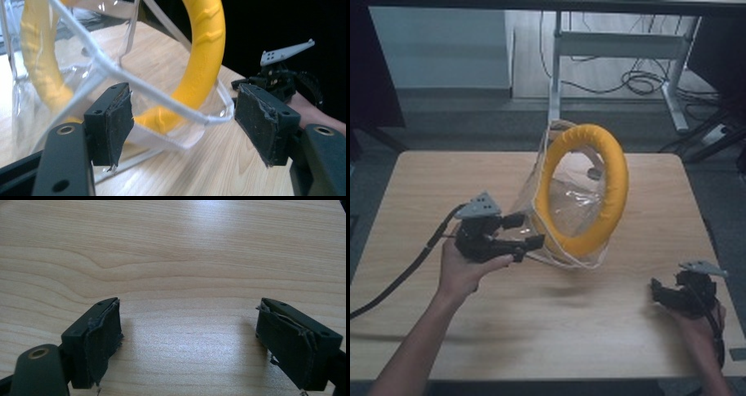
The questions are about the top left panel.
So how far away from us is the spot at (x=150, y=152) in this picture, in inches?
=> 11.2in
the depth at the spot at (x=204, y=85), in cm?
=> 21.4cm
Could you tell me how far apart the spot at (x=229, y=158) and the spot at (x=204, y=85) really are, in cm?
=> 16.7cm
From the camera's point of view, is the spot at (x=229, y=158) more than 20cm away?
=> yes
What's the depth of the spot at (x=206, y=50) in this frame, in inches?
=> 8.1in
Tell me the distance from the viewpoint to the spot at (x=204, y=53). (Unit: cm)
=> 20.8cm
